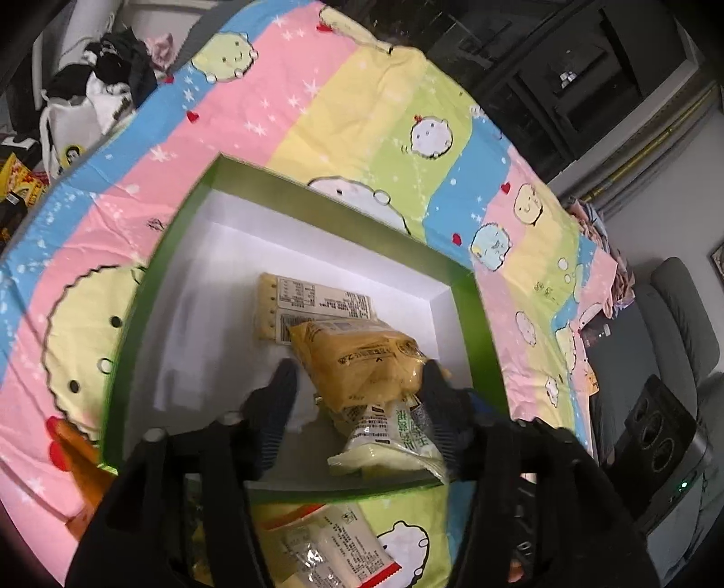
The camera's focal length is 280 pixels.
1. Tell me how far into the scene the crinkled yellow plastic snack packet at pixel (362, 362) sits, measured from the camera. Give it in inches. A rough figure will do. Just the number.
6
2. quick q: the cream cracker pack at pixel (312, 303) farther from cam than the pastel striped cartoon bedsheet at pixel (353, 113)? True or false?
False
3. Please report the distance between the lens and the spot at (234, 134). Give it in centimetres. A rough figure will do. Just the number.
27
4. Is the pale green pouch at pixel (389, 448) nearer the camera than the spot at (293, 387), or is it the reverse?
spot at (293, 387)
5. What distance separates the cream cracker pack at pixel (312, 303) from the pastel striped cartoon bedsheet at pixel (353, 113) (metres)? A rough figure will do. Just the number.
0.28
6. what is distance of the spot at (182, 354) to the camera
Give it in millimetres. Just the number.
150
